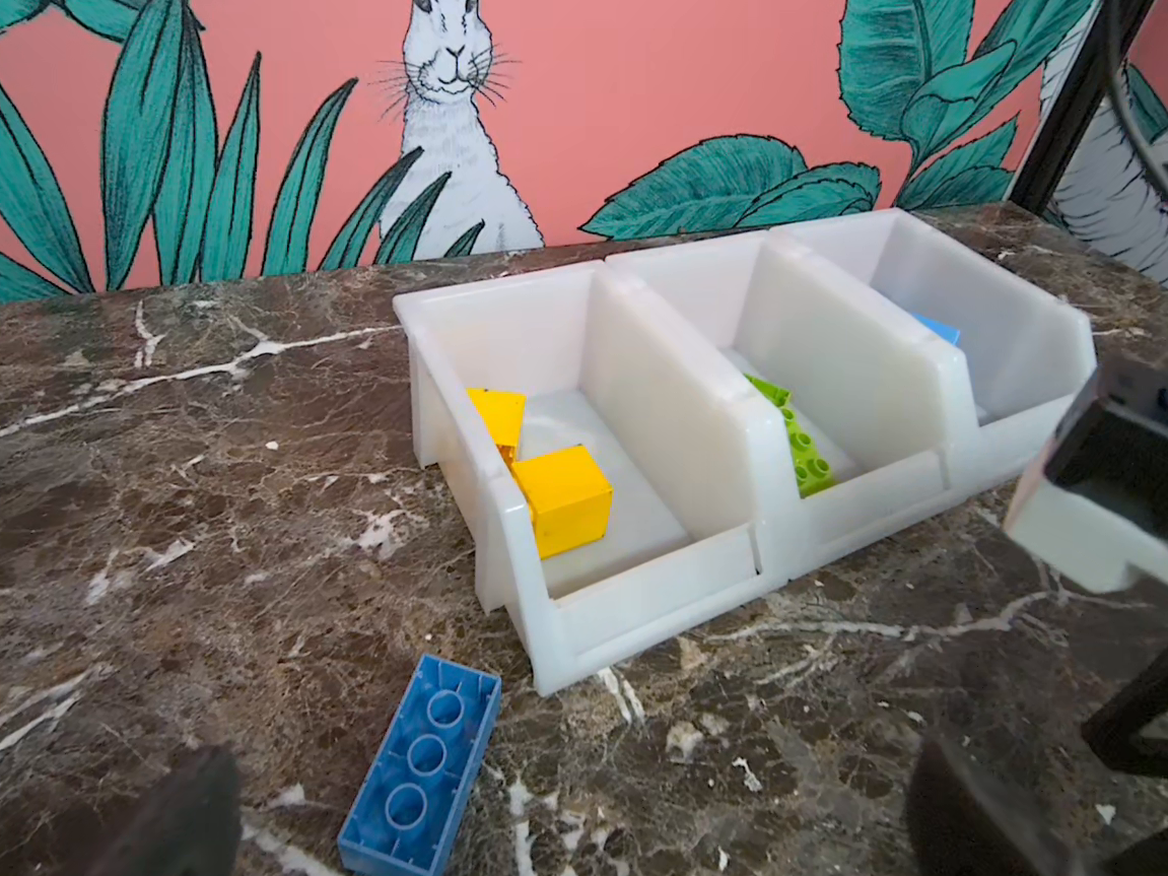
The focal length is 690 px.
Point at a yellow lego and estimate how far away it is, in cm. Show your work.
Pixel: (568, 492)
Opposite edges: (554, 453), (583, 544)
Size in pixels = √((583 - 554)² + (544 - 453)²) = 96 px
Physical size ≈ 4.3 cm
Depth = focal length · physical size / size in pixels = 690 · 4.3 / 96 = 30.9 cm
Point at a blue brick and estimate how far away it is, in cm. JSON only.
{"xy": [399, 834], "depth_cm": 21.5}
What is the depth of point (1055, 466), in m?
0.17
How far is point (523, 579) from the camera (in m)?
0.25
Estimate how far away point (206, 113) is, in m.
0.45
